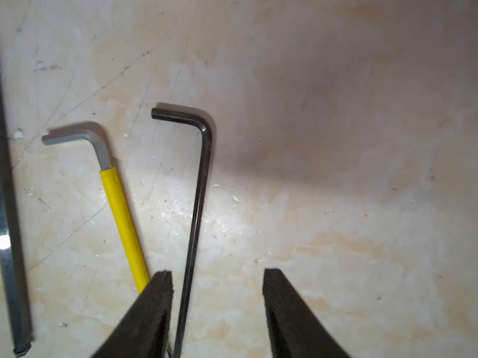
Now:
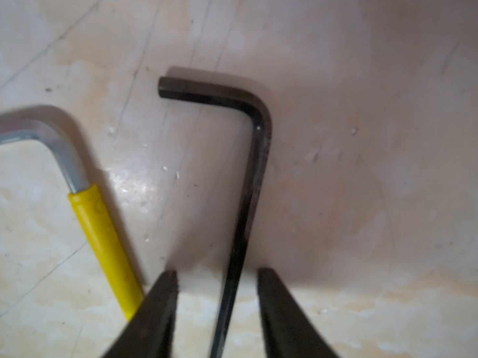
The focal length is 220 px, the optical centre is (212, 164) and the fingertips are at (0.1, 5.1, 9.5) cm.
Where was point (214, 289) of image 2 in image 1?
[185, 242]
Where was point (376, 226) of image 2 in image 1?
[283, 198]
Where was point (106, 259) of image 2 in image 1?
[117, 213]
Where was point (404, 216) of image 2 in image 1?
[299, 192]
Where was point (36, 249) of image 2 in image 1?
[74, 209]
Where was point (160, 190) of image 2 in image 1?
[151, 171]
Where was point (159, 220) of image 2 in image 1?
[151, 190]
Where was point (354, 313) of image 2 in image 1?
[280, 263]
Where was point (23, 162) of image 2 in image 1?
[74, 153]
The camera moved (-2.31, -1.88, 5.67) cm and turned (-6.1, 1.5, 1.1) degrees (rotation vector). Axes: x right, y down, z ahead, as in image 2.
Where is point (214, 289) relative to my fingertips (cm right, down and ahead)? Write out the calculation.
Match in image 1: (185, 242)
Lens distortion: small
Without the rotation = (185, 242) rotated by (6.1, -1.5, -1.1) degrees = (181, 217)
Parallax in y = 217 - 289 = -72 px
Pixels from centre = 217 - 164 = 53 px
Depth = (focal length * move down - pixels from centre * move ahead) / parallax = (220 * (-1.88) - 53 * 5.67) / (-72) = (-413.6 - 300.51) / (-72) = -714.11 / (-72) = 9.9 cm
Right of the camera ~ 0.1 cm
Down from the camera ~ 5.3 cm
From the fingertips = (right, down, depth) - fingertips = (0.1, 5.3, 9.9) - (0.1, 5.1, 9.5) = (0.0, 0.2, 0.4) cm
If I closed now, would that point be between the fingertips? yes
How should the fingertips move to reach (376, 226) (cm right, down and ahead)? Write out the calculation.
Match in image 1: (283, 198)
Lens distortion: small
Without the rotation = (283, 198) rotated by (6.1, -1.5, -1.1) degrees = (276, 173)
Parallax in x = 276 - 376 = -100 px
Pixels from centre = 276 - 212 = 64 px
Depth = (focal length * move right - pixels from centre * move ahead) / parallax = (220 * (-2.31) - 64 * 5.67) / (-100) = (-508.2 - 362.88) / (-100) = -871.08 / (-100) = 8.7 cm
Right of the camera ~ 6.5 cm
Down from the camera ~ 2.3 cm
From the fingertips = (right, down, depth) - fingertips = (6.5, 2.3, 8.7) - (0.1, 5.1, 9.5) = (6.4, -2.8, -0.8) cm
If I closed now, would that point be between the fingertips? no
